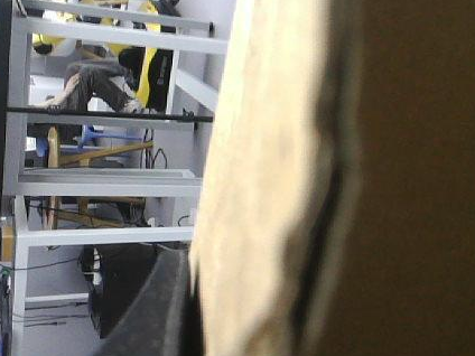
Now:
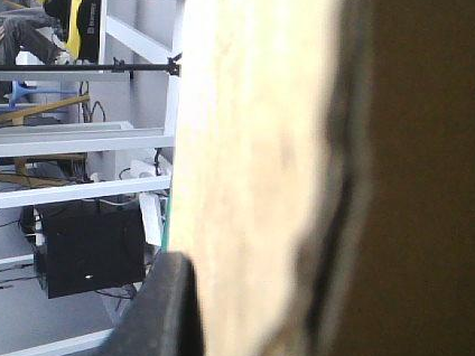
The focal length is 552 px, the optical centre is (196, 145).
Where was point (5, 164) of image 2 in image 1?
[68, 202]
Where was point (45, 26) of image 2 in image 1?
[117, 75]
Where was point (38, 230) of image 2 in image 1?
[96, 269]
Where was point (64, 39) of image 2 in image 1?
[134, 88]
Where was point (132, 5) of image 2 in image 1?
[202, 60]
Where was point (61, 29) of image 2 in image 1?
[132, 79]
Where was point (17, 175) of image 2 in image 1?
[79, 214]
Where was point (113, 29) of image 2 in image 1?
[182, 82]
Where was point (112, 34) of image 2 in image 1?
[181, 86]
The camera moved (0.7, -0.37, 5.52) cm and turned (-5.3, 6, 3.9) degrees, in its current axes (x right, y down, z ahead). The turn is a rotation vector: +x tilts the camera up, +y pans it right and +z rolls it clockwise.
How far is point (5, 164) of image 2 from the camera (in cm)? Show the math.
Match in image 1: (68, 202)
Lens distortion: small
With the camera's turn undone = (68, 202) rotated by (5.3, -6, -3.9) degrees = (9, 162)
Parallax in x = 9 - 5 = 4 px, too small to triangulate
Depth by eye ≈ 356.1 cm
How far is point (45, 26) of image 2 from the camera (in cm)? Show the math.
Match in image 1: (117, 75)
Lens distortion: small
With the camera's turn undone = (117, 75) rotated by (5.3, -6, -3.9) degrees = (49, 28)
Parallax in x = 49 - 45 = 4 px, too small to triangulate
Depth by eye ≈ 372.7 cm
